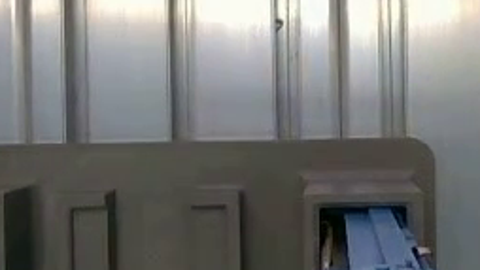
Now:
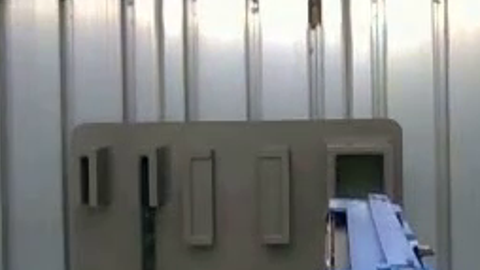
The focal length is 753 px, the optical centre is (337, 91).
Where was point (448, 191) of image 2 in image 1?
out of view
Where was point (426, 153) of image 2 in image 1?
[472, 197]
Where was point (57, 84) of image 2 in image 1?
out of view
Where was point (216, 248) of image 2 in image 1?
out of view
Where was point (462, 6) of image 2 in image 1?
out of view
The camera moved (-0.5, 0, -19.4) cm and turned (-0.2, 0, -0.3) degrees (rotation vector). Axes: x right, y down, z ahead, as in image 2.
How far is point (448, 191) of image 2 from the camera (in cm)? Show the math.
Match in image 1: out of view, so can't triangulate
Estimated depth ≈ 47.8 cm
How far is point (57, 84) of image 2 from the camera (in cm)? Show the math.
Match in image 1: out of view, so can't triangulate
Estimated depth ≈ 47.6 cm
